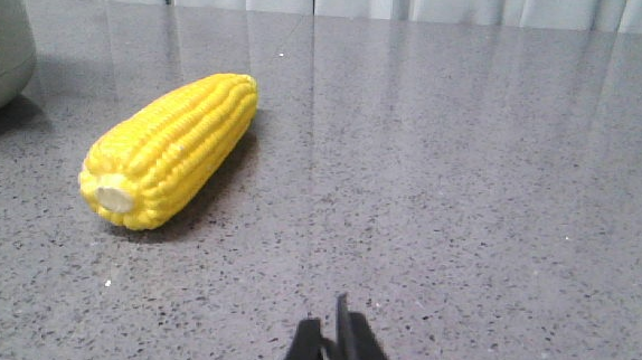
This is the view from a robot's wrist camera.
teleop here, will the corn fit between the pads at 3.5 inches open? Return a boolean.
=> true
